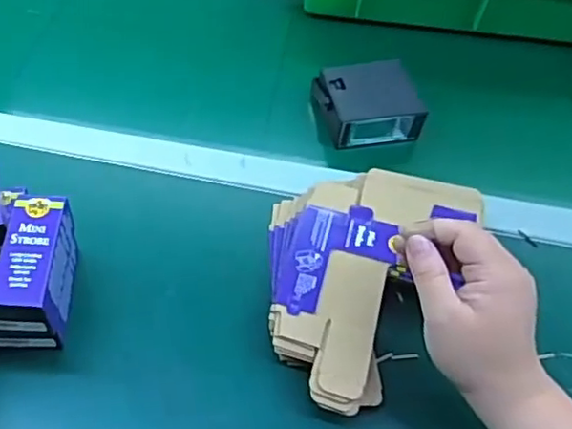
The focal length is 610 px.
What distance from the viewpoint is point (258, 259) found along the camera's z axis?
567 millimetres

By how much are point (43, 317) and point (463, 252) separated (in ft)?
0.930

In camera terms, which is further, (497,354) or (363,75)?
(363,75)

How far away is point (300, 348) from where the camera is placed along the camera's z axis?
471 mm

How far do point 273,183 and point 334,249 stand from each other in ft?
0.355

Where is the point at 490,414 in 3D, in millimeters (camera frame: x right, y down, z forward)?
(119, 122, 417)

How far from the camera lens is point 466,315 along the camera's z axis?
1.336ft

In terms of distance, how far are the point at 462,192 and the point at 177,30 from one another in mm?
719

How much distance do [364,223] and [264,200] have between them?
0.331 ft

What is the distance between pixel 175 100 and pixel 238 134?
0.149 meters

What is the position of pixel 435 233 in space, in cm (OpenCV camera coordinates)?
(9.3, 1.1, 43.0)

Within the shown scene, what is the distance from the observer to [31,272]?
408 mm

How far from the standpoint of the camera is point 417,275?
1.401 feet

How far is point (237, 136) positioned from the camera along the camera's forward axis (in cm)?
107.7

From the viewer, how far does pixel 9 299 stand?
39.6cm

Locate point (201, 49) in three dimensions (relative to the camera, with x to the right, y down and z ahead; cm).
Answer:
(-15.9, -30.2, 108.4)

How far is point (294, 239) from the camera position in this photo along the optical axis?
529mm

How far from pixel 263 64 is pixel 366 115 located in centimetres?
45.0

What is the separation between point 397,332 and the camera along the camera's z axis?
508 millimetres
